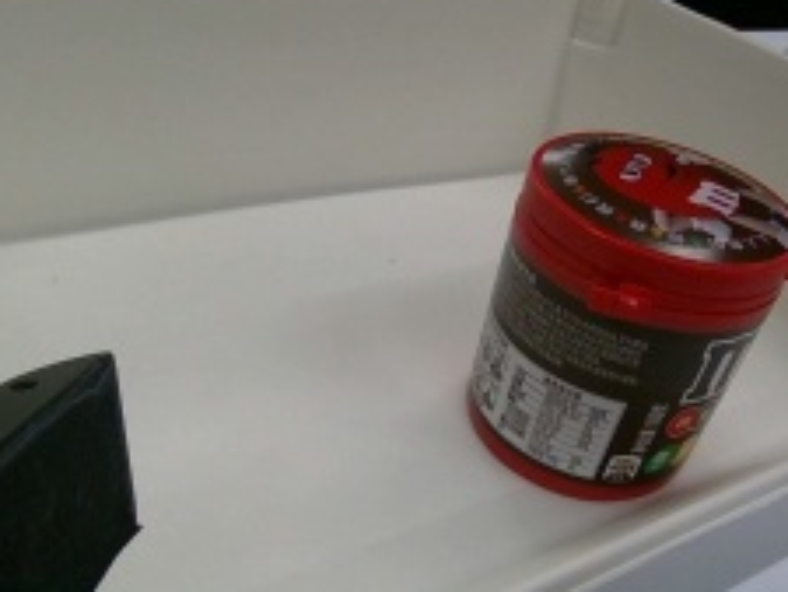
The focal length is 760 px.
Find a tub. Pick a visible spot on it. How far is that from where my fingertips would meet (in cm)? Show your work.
Where the fingertips would meet: at (491, 381), depth ≈ 11.2 cm
Tub: at (635, 317), depth ≈ 16.2 cm
Forward = object depth - fingertip depth = 16.2 - 11.2 = 5.0 cm
Right of the fingertips ≈ 3.5 cm
Down from the fingertips ≈ -1.3 cm
Total distance = sqrt(forward^2 + right^2 + down^2) = sqrt(5.0^2 + 3.5^2 + (-1.3)^2) = 6.2 cm
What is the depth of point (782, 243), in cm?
16.6
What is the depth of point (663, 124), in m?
0.307
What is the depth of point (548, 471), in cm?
19.7
